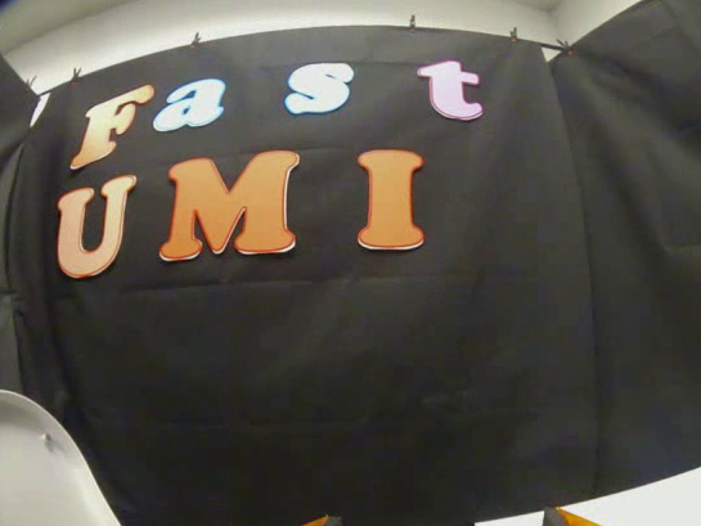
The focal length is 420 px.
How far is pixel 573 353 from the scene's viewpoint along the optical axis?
1.004 metres

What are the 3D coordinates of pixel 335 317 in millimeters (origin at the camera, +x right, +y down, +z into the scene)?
(-42, 158, 1091)

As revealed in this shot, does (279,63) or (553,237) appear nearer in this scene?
(553,237)

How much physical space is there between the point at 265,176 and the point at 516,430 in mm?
1084

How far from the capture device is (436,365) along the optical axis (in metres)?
1.037

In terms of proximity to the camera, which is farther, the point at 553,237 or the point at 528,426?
the point at 553,237

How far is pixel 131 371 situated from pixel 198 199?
0.599m

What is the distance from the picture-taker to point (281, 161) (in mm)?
1219

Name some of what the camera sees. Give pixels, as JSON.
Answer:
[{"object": "toilet lid", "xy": [12, 503]}]

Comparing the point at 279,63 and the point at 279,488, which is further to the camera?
the point at 279,63

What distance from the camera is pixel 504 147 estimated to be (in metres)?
1.181

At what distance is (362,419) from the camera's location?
1020 millimetres

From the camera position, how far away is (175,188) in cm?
123.3

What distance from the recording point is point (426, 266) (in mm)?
1103

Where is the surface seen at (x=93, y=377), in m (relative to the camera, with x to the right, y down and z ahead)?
(-0.850, 0.343, 1.127)

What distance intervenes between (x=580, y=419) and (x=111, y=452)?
1.456 metres

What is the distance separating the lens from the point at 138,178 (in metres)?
1.262

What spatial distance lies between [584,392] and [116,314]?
1408mm
